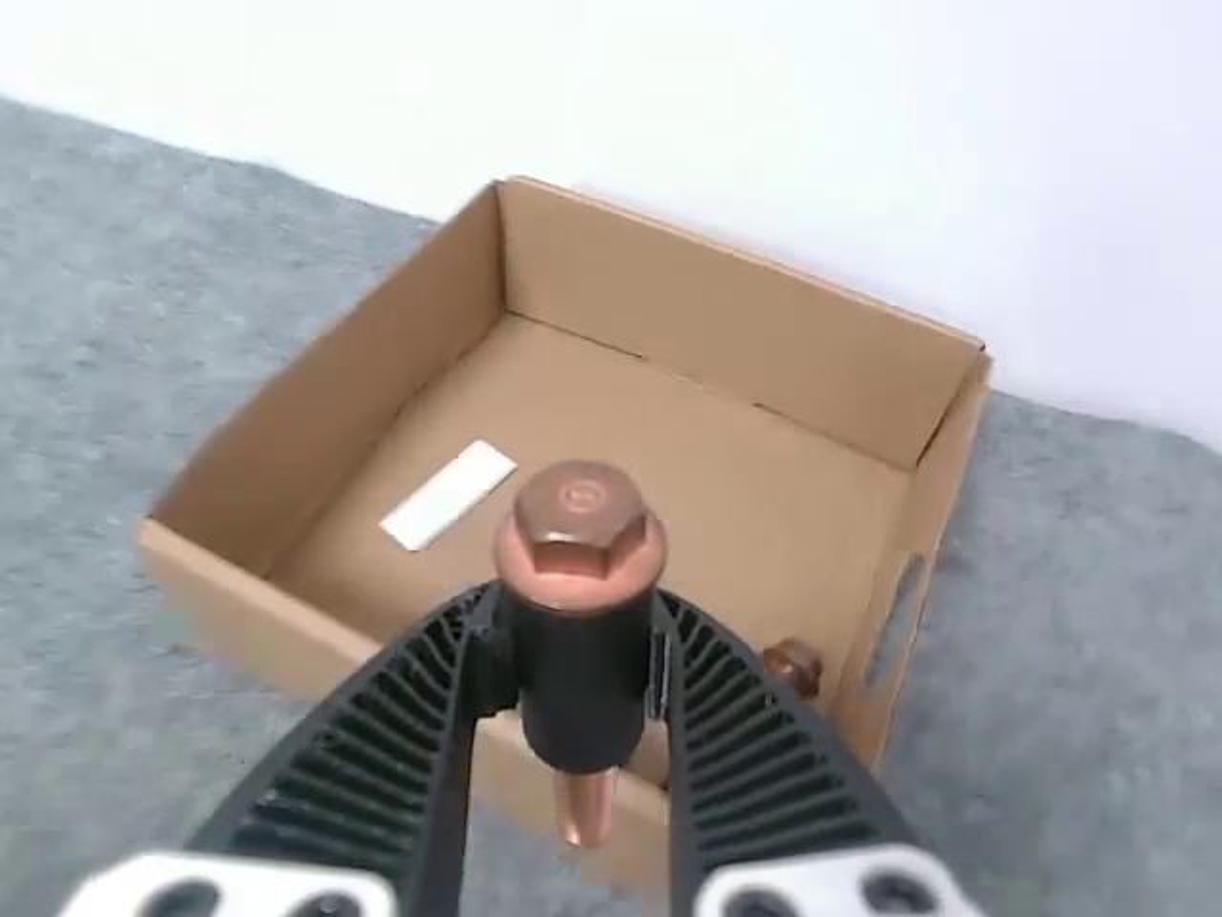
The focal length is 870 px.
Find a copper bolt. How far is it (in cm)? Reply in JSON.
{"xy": [791, 660], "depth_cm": 26.8}
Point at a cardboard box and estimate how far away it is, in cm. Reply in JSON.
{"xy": [787, 415], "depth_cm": 34.7}
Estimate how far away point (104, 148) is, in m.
0.423
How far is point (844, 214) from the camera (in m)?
0.344
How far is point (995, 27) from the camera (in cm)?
27.7
